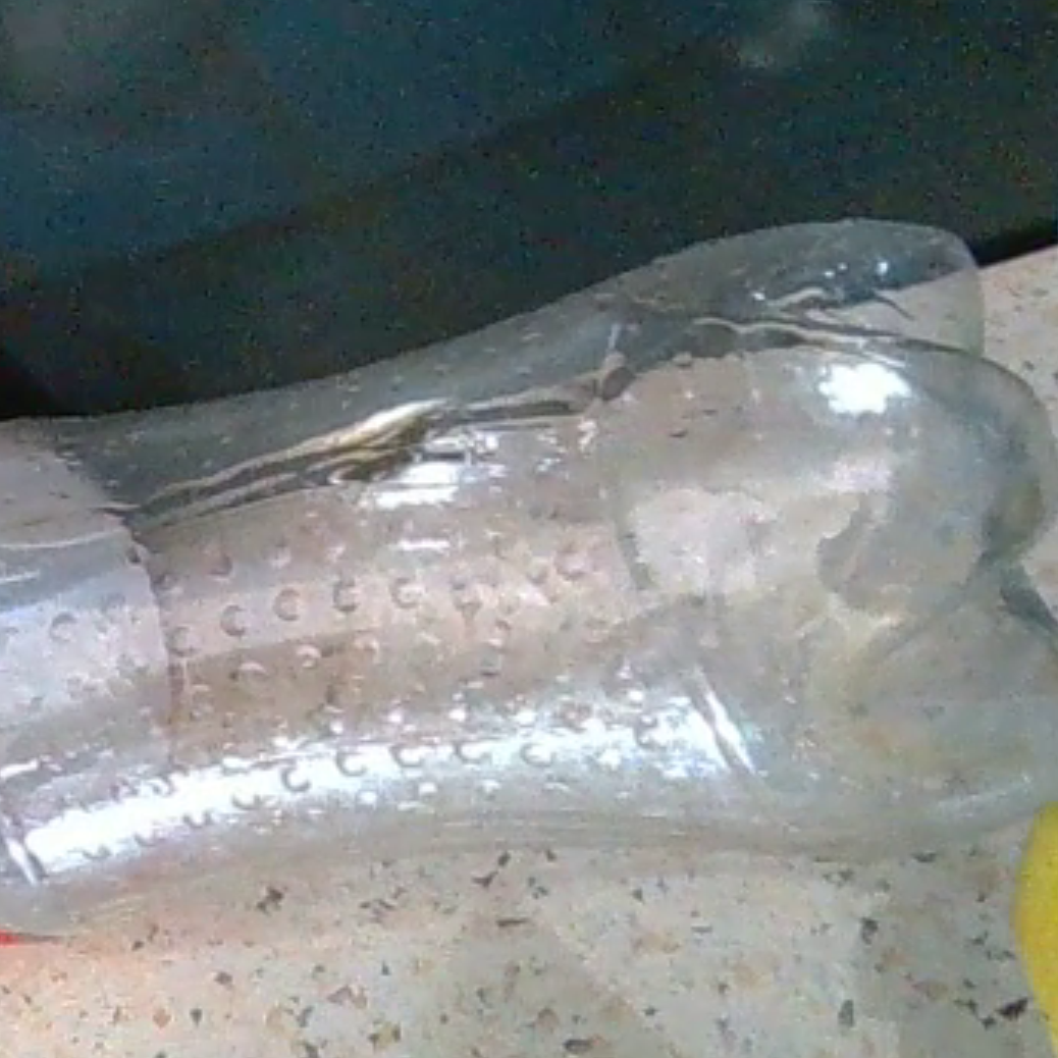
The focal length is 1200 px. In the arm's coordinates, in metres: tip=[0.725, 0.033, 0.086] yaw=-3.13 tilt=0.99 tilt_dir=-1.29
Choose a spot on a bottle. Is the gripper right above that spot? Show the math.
Bottle: pixel (631, 564)
Going straight down, the gripper lands at: (614, 925)
Offset right in the image ~ 0.017 m
Offset up in the image ~ 0.025 m
Image right, in the arm's axes = (cos(yaw), sin(yaw)) = (cos(-3.13), sin(-3.13)) = (-1.000, -0.012)
Image up, in the arm's axes = (-sin(yaw), cos(yaw)) = (0.012, -1.000)
Move = offset right * image right + offset up * image up = 0.017 * (-1.000, -0.012) + 0.025 * (0.012, -1.000) = (-0.017, -0.025) m
Target = tip + move = (0.725, 0.033) + (-0.017, -0.025) = (0.708, 0.008) m
Length of the move = sqrt((-0.017)**2 + (-0.025)**2) = 0.030 m
Lined up (within 0.02 m)? 0.030 >= 0.02, so no
